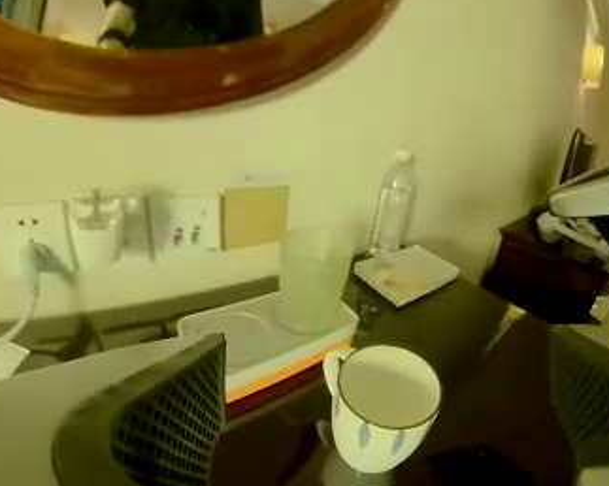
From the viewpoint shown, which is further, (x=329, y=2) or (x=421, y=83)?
(x=421, y=83)

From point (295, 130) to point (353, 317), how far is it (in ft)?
0.90

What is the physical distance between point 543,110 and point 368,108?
3.637 ft

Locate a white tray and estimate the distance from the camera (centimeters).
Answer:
[257,336], 31.2 centimeters

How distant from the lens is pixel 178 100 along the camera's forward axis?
0.30 meters

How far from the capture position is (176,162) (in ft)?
1.16

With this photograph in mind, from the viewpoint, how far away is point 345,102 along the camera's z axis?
42.7 cm

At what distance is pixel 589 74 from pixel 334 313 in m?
2.41

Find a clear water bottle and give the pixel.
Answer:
[393, 210]

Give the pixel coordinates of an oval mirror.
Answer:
[153,89]

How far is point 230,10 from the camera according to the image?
284mm

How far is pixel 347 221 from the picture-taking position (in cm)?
53.6

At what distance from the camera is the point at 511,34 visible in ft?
1.86

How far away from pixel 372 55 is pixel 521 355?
1.755 ft

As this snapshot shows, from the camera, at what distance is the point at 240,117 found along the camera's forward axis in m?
0.36

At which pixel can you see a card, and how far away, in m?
(406,274), 0.482 m

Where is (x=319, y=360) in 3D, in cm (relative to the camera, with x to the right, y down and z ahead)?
(1.3, 13.5, 32.6)

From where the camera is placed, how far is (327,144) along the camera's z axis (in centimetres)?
44.4

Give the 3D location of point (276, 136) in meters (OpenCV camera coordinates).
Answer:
(-0.045, -0.151, 0.400)

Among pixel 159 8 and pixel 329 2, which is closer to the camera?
pixel 159 8

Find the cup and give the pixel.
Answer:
[387,405]

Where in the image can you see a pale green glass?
[306, 281]

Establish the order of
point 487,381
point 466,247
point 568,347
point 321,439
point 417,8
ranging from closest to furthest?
point 568,347
point 321,439
point 487,381
point 417,8
point 466,247
